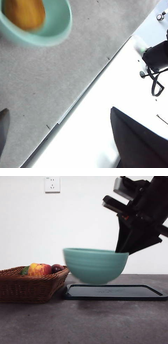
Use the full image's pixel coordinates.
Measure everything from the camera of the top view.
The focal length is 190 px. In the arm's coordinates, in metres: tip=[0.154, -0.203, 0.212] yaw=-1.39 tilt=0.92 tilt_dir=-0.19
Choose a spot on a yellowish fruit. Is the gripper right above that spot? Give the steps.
Yellowish fruit: at (24, 7)
Going straight down, the gripper lands at: (3, 142)
Error right in the image ≈ -0.009 m (measured parallel to the ground, though from here the point appears right of the landing spot)
Error up in the image ≈ 0.189 m
Image right, in the arm's axes = (cos(yaw), sin(yaw)) = (cos(-1.39), sin(-1.39)) = (0.180, -0.984)
Image up, in the arm's axes = (-sin(yaw), cos(yaw)) = (0.984, 0.180)
Move = error right · image right + error up · image up = -0.009 · (0.180, -0.984) + 0.189 · (0.984, 0.180) = (0.184, 0.043) m
Target = tip + move = (0.154, -0.203) + (0.184, 0.043) = (0.338, -0.160) m
Distance to move = √(0.184² + 0.043²) = 0.189 m
Lined up (within 0.02 m)? 0.189 ≥ 0.02, so no
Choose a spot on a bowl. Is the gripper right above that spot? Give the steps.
Bowl: at (61, 24)
Going straight down, the gripper lands at: (3, 142)
Error right in the image ≈ 0.061 m
Error up in the image ≈ 0.187 m
Image right, in the arm's axes = (cos(yaw), sin(yaw)) = (cos(-1.39), sin(-1.39)) = (0.180, -0.984)
Image up, in the arm's axes = (-sin(yaw), cos(yaw)) = (0.984, 0.180)
Move = error right · image right + error up · image up = 0.061 · (0.180, -0.984) + 0.187 · (0.984, 0.180) = (0.195, -0.026) m
Target = tip + move = (0.154, -0.203) + (0.195, -0.026) = (0.349, -0.229) m
Distance to move = √(0.195² + (-0.026)²) = 0.197 m
Lined up (within 0.02 m)? 0.197 ≥ 0.02, so no
